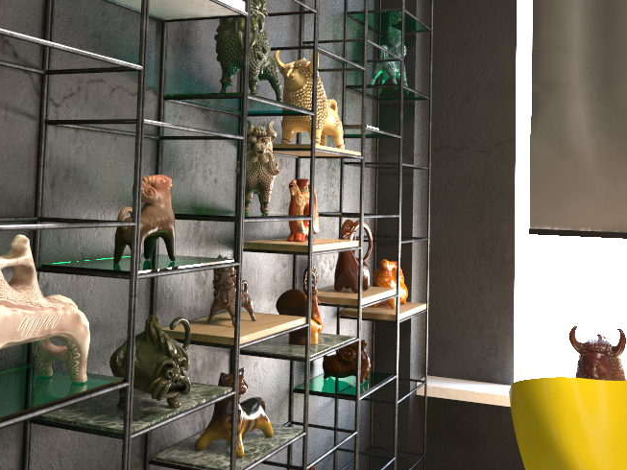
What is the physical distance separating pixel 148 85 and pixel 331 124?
918 millimetres

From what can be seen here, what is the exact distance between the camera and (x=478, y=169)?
435cm

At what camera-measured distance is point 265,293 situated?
3.08 metres

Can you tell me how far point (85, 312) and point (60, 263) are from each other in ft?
0.61

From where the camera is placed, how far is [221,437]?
249cm

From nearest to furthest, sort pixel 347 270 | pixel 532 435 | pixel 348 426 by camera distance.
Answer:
1. pixel 532 435
2. pixel 347 270
3. pixel 348 426

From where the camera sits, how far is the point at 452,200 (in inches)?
174

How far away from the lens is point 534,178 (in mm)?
4249

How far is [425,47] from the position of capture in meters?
4.32

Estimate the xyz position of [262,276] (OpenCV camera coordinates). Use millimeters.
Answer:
(-182, 146, 3052)

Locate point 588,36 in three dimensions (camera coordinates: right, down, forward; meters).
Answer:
(1.35, -0.97, 4.15)

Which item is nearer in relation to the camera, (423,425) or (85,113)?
(85,113)

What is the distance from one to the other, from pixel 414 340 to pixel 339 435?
2.19ft

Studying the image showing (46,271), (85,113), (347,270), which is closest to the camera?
(46,271)

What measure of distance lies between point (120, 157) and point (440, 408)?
2.76 m

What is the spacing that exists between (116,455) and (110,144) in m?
0.81

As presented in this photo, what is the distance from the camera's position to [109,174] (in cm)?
216

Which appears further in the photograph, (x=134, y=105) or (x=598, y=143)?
(x=598, y=143)

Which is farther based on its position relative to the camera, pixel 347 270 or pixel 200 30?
pixel 347 270

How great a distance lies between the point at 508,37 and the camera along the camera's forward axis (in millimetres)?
4267

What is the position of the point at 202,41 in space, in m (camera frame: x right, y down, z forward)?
(-0.34, -0.60, 2.56)

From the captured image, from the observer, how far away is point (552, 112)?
4207 mm

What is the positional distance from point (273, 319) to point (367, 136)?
4.24 ft
